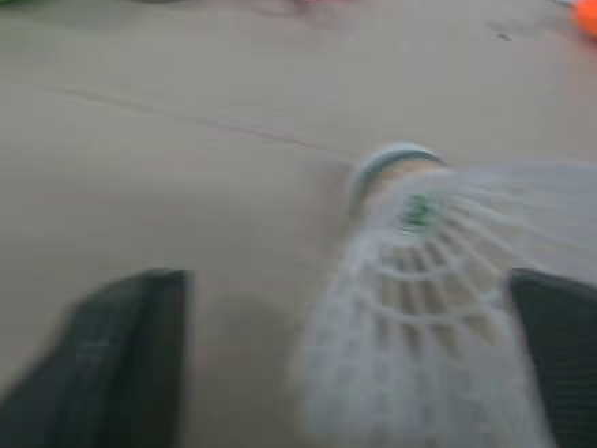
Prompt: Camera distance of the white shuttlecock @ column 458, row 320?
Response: Depth: 4.8 inches.

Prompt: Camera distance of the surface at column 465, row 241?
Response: Depth: 5.4 inches.

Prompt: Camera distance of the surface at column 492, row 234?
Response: Depth: 5.5 inches.

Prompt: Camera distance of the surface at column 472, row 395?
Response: Depth: 4.3 inches.

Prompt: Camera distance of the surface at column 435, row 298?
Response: Depth: 5.0 inches.

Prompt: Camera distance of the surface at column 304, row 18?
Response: Depth: 11.0 inches.

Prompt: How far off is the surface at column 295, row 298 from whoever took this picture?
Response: Somewhere near 5.2 inches.

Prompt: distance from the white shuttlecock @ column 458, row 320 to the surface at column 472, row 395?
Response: My estimate is 0.8 inches.

